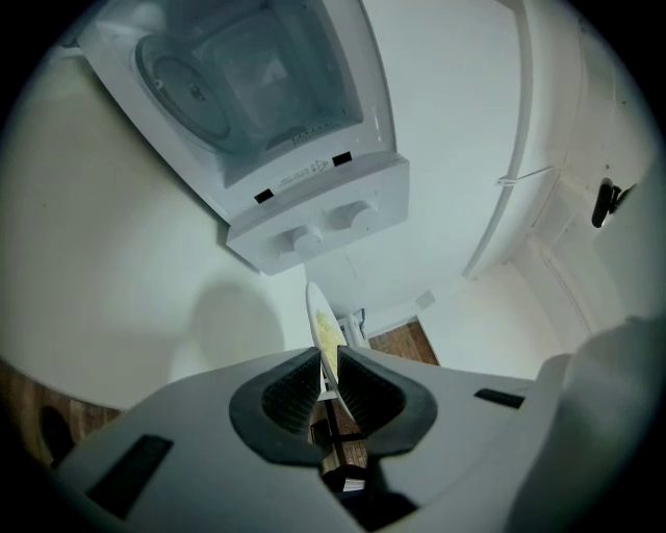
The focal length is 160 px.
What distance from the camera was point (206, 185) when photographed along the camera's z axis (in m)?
0.14

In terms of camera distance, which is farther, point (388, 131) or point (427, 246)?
point (427, 246)

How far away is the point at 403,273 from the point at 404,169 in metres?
1.18

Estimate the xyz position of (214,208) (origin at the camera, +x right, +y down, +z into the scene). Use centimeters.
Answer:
(-14.9, -8.0, 16.5)

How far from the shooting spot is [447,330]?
1.49 metres

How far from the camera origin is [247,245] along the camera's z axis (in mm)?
189

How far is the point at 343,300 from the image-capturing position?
1.33 meters

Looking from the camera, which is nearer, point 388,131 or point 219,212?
point 388,131

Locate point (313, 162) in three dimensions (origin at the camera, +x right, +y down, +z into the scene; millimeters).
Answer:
(-21, -123, 157)

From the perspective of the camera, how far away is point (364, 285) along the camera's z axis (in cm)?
121.8

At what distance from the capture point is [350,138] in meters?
0.14

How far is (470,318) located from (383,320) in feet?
3.48

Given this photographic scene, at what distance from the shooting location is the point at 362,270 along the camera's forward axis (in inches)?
41.17

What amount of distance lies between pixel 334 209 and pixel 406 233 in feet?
2.71

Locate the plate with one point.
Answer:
(319, 324)

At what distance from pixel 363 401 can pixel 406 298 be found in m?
1.81

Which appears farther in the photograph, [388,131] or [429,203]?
[429,203]

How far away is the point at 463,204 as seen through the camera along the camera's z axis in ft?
2.50
